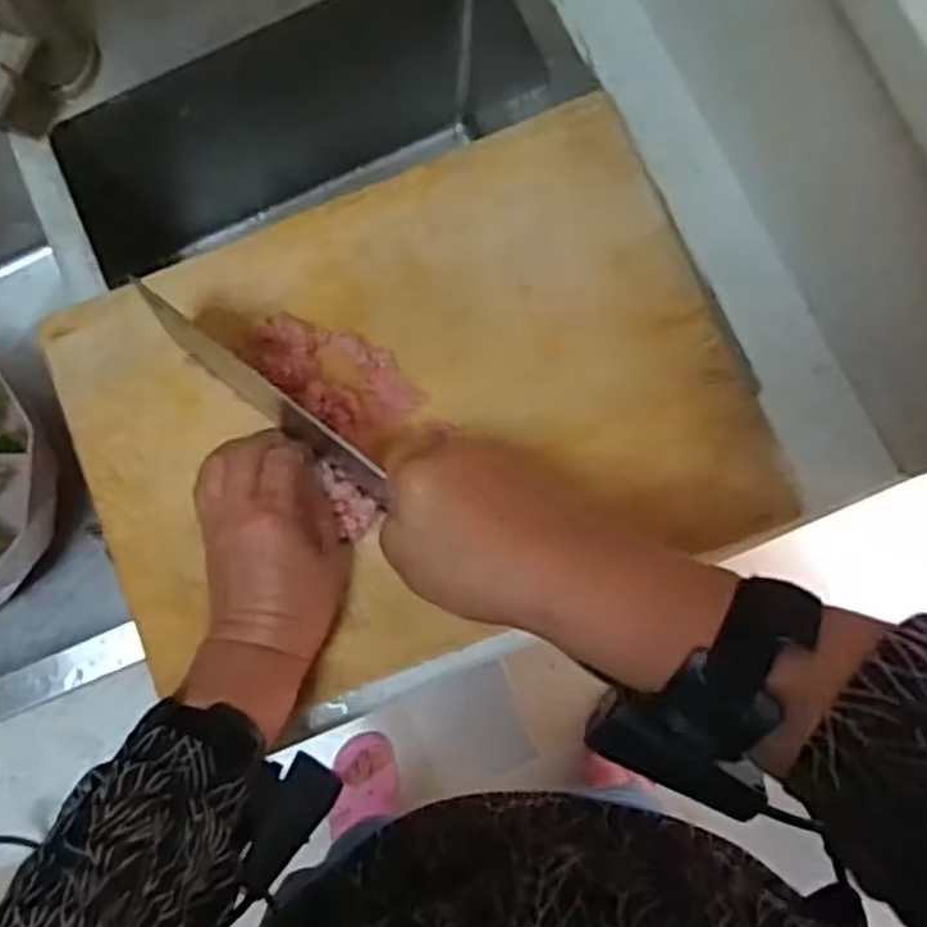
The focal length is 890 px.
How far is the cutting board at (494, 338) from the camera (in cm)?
51.7
